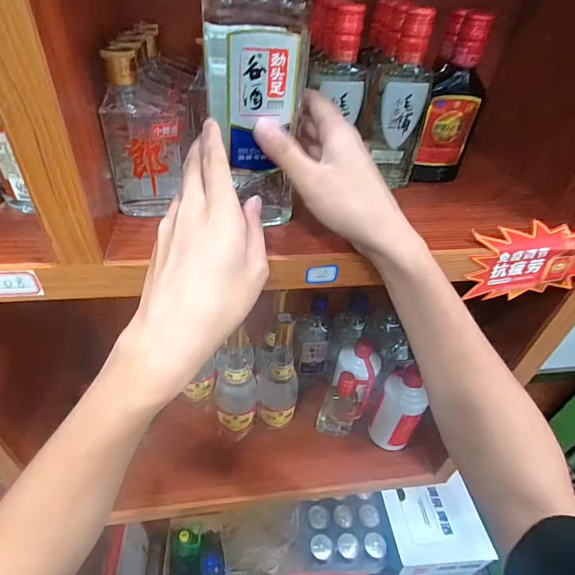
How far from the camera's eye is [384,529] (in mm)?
936

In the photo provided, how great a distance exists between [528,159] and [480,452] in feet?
1.107

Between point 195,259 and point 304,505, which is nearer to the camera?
point 195,259

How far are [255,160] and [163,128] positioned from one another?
0.079 m

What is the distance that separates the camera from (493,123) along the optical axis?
493 mm

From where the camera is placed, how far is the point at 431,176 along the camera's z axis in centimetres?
46.5

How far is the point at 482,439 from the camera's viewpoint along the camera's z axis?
30.4 centimetres

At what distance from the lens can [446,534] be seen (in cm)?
93.4

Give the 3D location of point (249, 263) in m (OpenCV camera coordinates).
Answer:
(-0.026, -0.016, 0.254)

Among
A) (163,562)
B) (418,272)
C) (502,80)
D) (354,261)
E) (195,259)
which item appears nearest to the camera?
(195,259)

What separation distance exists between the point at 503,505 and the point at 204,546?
1.221 metres

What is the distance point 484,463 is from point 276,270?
22.9cm

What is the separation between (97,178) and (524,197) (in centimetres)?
45.5

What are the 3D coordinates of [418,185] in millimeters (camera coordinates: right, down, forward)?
(152, -119, 456)

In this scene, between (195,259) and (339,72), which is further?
(339,72)

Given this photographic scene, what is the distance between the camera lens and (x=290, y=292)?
2.095ft

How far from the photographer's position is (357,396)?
68.1 centimetres

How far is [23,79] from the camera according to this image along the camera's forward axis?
207 millimetres

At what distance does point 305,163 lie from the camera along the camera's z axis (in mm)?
280

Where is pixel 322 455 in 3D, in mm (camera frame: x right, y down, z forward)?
(65, 317, 713)

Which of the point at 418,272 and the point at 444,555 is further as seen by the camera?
the point at 444,555

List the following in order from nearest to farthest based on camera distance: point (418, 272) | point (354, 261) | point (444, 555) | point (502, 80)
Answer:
point (418, 272) < point (354, 261) < point (502, 80) < point (444, 555)

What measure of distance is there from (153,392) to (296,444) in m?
0.552
